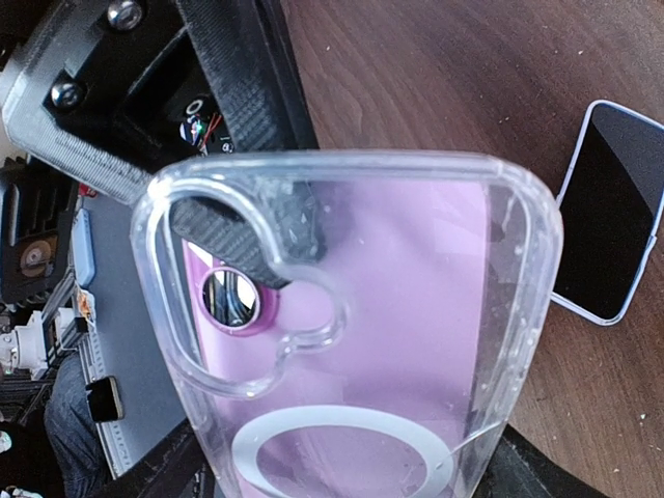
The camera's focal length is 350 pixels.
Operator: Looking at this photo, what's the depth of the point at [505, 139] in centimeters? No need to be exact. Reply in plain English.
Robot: I'd say 24 cm.
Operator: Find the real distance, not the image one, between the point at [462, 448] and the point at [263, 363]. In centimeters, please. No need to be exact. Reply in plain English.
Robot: Approximately 5 cm.
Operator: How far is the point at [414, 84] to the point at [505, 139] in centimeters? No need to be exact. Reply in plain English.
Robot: Best guess: 9 cm.
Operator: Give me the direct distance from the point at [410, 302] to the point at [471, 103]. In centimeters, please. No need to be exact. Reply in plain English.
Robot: roughly 25 cm
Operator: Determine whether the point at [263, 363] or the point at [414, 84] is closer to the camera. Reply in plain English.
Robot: That would be the point at [263, 363].
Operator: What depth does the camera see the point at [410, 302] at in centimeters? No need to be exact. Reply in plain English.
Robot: Estimated at 6 cm.
